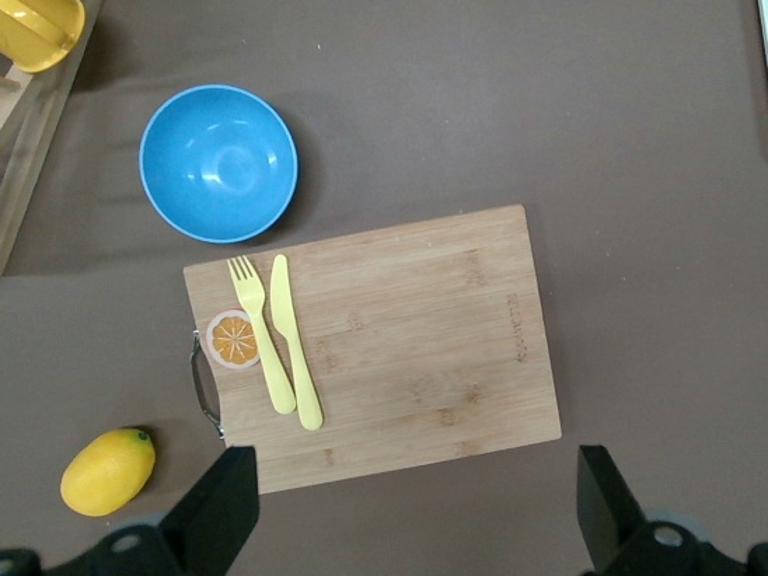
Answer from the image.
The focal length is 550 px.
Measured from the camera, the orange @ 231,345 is fifty-two centimetres away.
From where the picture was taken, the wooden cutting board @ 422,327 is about fifty-two centimetres away.
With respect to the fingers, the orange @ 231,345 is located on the left.
